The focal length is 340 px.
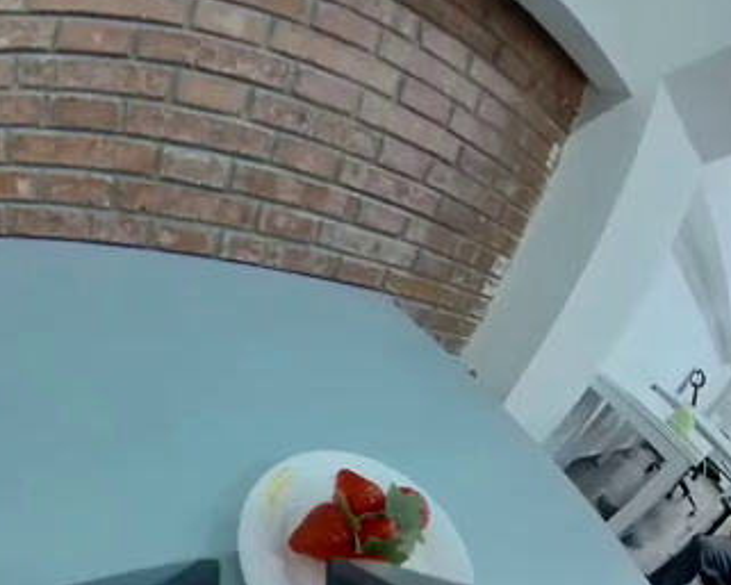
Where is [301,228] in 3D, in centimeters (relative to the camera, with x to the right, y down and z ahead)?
(-11.2, -11.9, 64.1)

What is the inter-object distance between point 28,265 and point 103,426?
1.109 ft

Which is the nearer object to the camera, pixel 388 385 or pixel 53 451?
pixel 53 451

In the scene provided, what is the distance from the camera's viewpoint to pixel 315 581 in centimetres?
13.0

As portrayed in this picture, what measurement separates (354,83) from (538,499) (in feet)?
2.132

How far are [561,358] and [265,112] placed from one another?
0.879 m

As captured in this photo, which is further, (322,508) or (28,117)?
(28,117)

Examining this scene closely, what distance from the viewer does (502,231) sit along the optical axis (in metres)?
0.874

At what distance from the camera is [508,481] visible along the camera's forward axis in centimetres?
30.4

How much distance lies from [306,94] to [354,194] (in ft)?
0.631

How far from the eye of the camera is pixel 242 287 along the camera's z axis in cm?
48.8

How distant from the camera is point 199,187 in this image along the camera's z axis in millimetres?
527

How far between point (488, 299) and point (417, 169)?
1.356 feet

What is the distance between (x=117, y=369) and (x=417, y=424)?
0.285m

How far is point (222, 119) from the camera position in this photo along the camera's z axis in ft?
1.673

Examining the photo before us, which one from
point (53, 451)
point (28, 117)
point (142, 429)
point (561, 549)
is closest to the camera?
point (53, 451)

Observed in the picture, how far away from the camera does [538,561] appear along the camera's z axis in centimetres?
21.7

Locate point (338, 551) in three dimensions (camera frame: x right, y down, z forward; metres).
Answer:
(-0.008, 0.129, 0.140)

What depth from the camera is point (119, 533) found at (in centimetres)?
11.1

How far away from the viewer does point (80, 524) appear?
10.4 cm

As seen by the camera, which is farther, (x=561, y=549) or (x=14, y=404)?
(x=561, y=549)

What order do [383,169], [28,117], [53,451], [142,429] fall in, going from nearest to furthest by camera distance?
[53,451] < [142,429] < [28,117] < [383,169]

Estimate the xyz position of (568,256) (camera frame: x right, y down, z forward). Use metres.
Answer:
(0.475, -0.103, 0.819)
